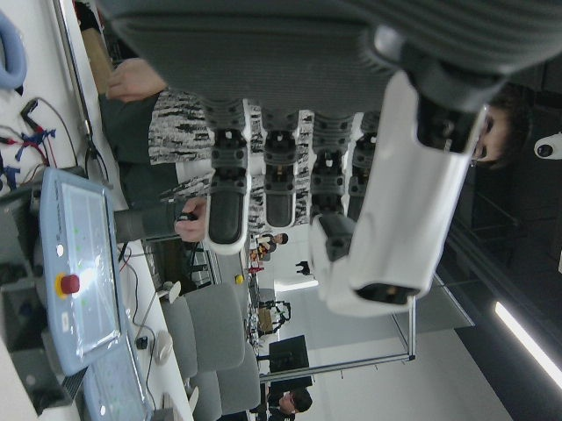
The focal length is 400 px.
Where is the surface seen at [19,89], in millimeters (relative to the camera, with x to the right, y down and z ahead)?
(-467, -216, 717)

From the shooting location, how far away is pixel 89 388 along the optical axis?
2.274 ft

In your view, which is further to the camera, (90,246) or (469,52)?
(90,246)

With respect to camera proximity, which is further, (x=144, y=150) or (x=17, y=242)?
(x=144, y=150)

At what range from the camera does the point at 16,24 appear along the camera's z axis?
725 millimetres

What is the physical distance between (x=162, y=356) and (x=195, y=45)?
1192mm

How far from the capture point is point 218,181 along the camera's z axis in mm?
195

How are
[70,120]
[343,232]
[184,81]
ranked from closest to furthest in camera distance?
[184,81]
[343,232]
[70,120]

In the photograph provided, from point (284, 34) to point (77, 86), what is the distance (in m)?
1.01

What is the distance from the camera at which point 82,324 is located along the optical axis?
2.022 feet

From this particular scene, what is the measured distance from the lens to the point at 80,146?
36.14 inches

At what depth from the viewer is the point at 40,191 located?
582mm

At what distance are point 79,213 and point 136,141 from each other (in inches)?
18.23

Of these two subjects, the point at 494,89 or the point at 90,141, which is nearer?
the point at 494,89

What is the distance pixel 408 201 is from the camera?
0.08 meters

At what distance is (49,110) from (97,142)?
0.680ft

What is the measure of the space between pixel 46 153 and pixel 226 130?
71.6 cm

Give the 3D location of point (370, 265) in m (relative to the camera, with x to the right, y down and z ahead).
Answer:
(0.019, 0.012, 0.088)

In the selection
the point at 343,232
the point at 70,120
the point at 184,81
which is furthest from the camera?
the point at 70,120

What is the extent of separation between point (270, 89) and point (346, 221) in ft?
0.22

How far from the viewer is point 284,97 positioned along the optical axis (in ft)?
0.30

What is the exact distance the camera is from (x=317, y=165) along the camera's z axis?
19.9 cm

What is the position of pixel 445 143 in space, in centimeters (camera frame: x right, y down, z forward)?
(2.9, -1.2, 7.1)
